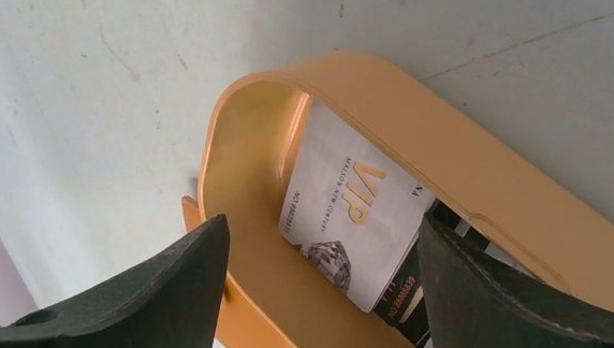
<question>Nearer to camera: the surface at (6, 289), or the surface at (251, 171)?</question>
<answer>the surface at (251, 171)</answer>
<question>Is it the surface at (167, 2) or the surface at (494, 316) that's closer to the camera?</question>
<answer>the surface at (494, 316)</answer>
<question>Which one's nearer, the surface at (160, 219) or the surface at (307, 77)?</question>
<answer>the surface at (307, 77)</answer>
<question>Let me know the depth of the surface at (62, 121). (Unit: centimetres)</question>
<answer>~35.9 cm</answer>
